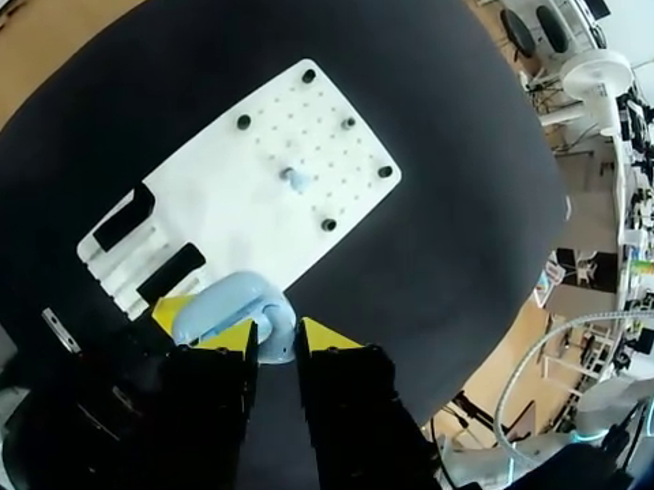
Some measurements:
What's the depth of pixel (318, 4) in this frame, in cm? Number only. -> 25
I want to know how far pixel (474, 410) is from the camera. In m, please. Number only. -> 0.73
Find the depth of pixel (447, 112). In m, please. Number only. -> 0.32
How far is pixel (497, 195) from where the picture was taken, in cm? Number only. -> 36
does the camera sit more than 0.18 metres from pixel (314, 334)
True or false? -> false
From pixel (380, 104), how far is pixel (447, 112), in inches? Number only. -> 4
